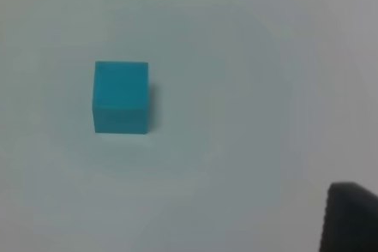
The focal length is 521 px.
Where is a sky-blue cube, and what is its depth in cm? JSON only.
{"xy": [121, 96], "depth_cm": 37.6}
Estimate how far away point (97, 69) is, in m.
0.389
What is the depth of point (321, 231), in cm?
36.0
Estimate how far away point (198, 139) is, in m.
0.401
